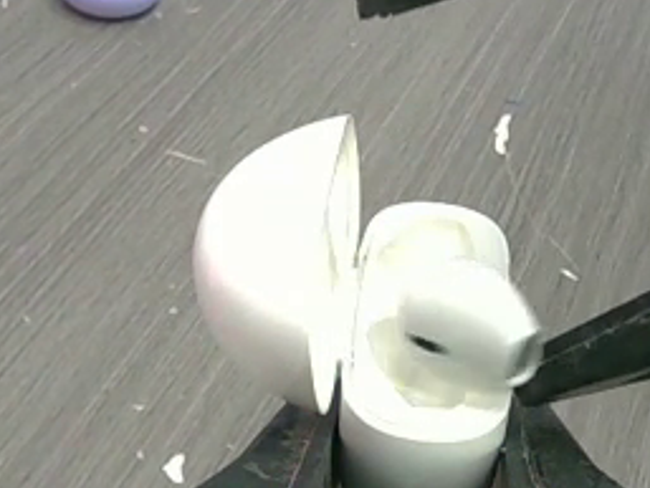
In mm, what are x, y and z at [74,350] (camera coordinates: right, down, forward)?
(-87, 38, 357)

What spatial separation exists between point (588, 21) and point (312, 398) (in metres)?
0.490

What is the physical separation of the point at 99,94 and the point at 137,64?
0.029 m

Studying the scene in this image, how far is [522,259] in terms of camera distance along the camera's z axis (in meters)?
0.416

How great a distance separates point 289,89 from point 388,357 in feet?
1.211

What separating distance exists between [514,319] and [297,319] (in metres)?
0.030

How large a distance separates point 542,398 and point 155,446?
0.785 ft

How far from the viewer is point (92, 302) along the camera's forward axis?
1.224 ft

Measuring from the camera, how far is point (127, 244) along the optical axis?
395mm

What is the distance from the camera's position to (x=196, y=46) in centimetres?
48.9

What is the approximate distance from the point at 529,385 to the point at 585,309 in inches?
11.73

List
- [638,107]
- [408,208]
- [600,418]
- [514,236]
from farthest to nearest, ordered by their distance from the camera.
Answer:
[638,107], [514,236], [600,418], [408,208]

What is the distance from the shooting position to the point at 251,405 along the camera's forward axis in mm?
349

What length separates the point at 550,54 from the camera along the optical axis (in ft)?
1.728

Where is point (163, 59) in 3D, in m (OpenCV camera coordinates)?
(-0.075, -0.086, 0.478)

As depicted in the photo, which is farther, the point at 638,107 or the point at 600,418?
the point at 638,107

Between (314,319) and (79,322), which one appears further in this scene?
(79,322)

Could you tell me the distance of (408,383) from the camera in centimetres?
11.4

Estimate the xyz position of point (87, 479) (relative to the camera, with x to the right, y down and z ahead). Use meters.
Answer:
(-0.075, 0.076, 0.322)

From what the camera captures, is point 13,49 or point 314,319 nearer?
point 314,319

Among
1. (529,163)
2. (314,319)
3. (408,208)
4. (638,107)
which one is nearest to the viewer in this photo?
(314,319)

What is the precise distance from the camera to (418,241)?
13.8 cm

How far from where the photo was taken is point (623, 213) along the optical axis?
1.457ft
